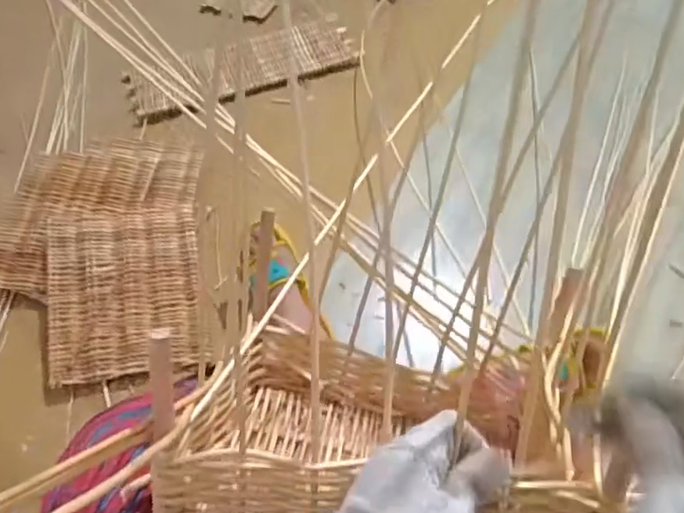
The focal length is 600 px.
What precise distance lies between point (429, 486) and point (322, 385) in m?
0.32

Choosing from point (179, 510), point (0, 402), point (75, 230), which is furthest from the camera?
point (75, 230)

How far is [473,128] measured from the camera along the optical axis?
4.375 ft

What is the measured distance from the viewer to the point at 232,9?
1.53 metres

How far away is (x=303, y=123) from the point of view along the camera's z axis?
4.286ft

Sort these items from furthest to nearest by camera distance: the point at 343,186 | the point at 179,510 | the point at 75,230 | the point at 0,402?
1. the point at 343,186
2. the point at 75,230
3. the point at 0,402
4. the point at 179,510

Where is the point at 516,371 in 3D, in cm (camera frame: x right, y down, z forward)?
(19.3, 12.6, 67.2)

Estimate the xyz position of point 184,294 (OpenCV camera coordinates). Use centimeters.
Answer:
(-26.7, 6.4, 101.1)

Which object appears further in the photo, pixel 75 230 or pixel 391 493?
pixel 75 230

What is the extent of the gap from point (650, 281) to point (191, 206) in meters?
0.81

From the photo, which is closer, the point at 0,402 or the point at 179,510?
the point at 179,510

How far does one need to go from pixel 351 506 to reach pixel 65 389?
2.341 feet

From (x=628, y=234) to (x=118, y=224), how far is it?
87.6cm

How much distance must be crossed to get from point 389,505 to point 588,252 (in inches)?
31.14

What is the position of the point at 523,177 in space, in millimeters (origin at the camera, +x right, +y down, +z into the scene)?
(371, -163, 1227)

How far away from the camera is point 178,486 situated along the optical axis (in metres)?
0.44

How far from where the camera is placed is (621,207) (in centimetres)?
102.2

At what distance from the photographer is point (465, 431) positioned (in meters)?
0.41

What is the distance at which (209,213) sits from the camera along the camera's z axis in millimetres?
1080

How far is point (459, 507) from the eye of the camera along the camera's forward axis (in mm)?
368

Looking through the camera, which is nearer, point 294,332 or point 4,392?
point 294,332

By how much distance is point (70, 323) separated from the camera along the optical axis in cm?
94.2

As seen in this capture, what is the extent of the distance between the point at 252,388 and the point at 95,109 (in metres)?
0.95
